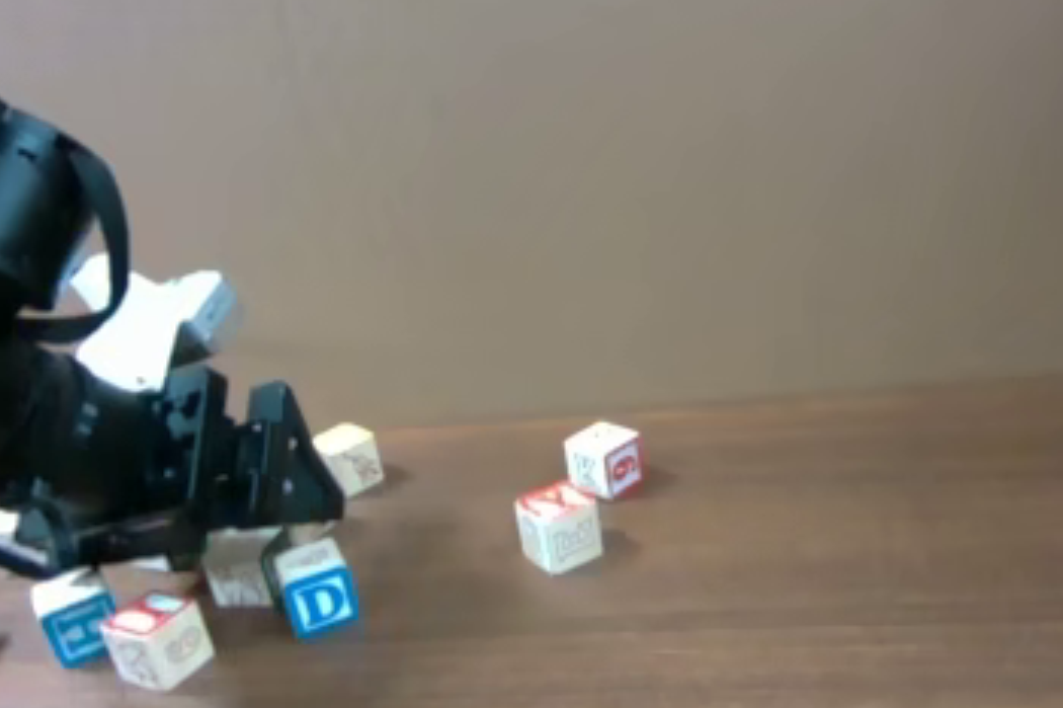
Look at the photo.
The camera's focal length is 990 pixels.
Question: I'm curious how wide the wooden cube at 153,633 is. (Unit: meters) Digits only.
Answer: 0.04

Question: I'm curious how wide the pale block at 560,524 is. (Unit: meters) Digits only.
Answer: 0.04

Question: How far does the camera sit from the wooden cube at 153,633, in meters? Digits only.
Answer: 0.41

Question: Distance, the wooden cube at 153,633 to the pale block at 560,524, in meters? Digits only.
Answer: 0.18

